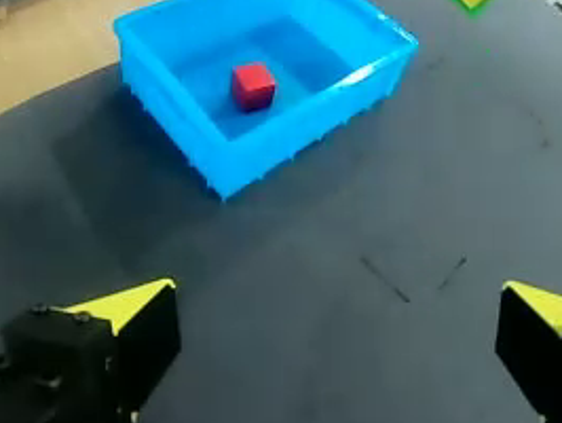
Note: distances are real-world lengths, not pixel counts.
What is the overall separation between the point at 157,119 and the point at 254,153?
0.348 feet

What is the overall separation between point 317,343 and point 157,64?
22.6cm

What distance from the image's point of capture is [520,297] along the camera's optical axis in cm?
9.3

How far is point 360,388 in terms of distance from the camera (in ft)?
0.915

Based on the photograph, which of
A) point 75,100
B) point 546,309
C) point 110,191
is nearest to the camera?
point 546,309

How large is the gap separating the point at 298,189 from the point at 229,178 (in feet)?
0.214

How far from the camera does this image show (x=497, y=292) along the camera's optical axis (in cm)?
33.2

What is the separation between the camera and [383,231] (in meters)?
0.349

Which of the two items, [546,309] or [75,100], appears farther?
[75,100]

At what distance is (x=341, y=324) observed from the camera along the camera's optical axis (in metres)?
0.302

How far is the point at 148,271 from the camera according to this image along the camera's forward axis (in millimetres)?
303

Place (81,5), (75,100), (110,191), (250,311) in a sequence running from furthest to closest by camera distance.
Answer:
(81,5)
(75,100)
(110,191)
(250,311)

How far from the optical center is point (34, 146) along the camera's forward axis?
0.336 m

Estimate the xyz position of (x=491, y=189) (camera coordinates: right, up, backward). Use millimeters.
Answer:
(199, 16, -390)

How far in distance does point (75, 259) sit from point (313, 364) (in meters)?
0.179

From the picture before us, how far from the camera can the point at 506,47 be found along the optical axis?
533 mm

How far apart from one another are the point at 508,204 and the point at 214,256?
0.890 feet

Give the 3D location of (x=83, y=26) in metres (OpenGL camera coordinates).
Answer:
(-0.743, 0.632, -1.410)

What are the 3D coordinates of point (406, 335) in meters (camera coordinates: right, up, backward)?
(0.087, -0.092, -0.305)

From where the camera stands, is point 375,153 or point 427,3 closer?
point 375,153

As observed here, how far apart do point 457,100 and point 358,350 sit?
301 millimetres

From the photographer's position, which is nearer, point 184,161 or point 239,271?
point 239,271

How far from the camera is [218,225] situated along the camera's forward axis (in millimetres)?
330
